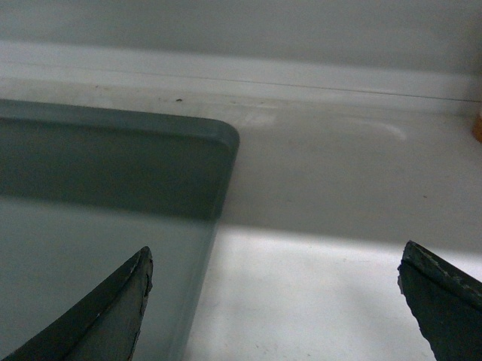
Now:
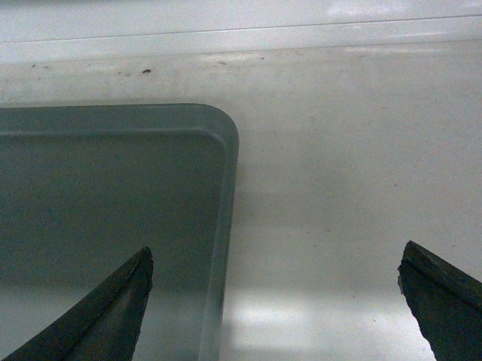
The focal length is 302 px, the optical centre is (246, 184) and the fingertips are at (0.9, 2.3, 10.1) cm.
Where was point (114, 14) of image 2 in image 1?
[161, 61]
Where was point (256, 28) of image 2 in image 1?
[261, 83]
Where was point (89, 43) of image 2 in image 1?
[140, 77]
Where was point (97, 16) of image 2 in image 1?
[149, 61]
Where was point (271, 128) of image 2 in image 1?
[261, 142]
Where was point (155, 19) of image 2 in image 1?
[190, 67]
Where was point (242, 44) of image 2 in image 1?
[249, 92]
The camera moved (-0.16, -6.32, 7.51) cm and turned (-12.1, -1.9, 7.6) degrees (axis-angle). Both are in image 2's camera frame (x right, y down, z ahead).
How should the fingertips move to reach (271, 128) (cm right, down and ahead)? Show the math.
In image 1: (261, 142)
Lens distortion: small
Without the rotation = (261, 142) rotated by (12.1, 1.9, -7.6) degrees = (262, 72)
Parallax in y = 72 - 128 = -56 px
Pixels from centre = 72 - 184 = -112 px
Depth = (focal length * move down - pixels from centre * move ahead) / parallax = (302 * (-6.32) - (-112) * 7.51) / (-56) = (-1908.64 - (-841.12)) / (-56) = -1067.52 / (-56) = 19.1 cm
Right of the camera = (x - centre x) * depth / focal length = (271 - 246) * 19.1 / 302 = 1.6 cm
Down from the camera = (y - centre y) * depth / focal length = (128 - 184) * 19.1 / 302 = -3.5 cm
Offset = (right, down, depth) - fingertips = (1.6, -3.5, 19.1) - (0.9, 2.3, 10.1) = (0.7, -5.8, 9.0) cm
Would the fingertips close on that exact spot? no
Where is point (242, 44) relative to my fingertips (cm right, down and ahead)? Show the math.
In image 1: (249, 92)
Lens distortion: small
Without the rotation = (249, 92) rotated by (12.1, 1.9, -7.6) degrees = (242, 16)
Parallax in y = 16 - 44 = -28 px
Pixels from centre = 16 - 184 = -168 px
Depth = (focal length * move down - pixels from centre * move ahead) / parallax = (302 * (-6.32) - (-168) * 7.51) / (-28) = (-1908.64 - (-1261.68)) / (-28) = -646.96 / (-28) = 23.1 cm
Right of the camera = (x - centre x) * depth / focal length = (242 - 246) * 23.1 / 302 = -0.3 cm
Down from the camera = (y - centre y) * depth / focal length = (44 - 184) * 23.1 / 302 = -10.7 cm
Offset = (right, down, depth) - fingertips = (-0.3, -10.7, 23.1) - (0.9, 2.3, 10.1) = (-1.2, -13.0, 13.0) cm
Would the fingertips close on that exact spot? no
